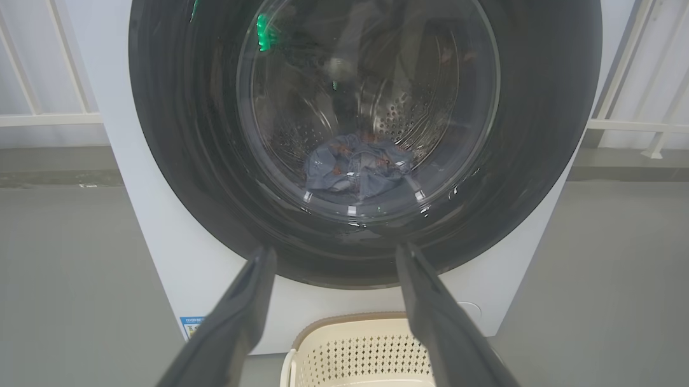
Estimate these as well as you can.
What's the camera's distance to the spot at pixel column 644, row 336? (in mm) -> I'd estimate 630 mm.
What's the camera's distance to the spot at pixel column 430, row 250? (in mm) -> I'd estimate 418 mm.
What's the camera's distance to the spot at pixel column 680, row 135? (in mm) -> I'd estimate 1158 mm.
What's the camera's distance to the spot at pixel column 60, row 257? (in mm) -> I'd estimate 802 mm.
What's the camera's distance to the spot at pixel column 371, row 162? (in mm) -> I'd estimate 478 mm.
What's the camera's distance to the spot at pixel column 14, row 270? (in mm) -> I'd estimate 750 mm.
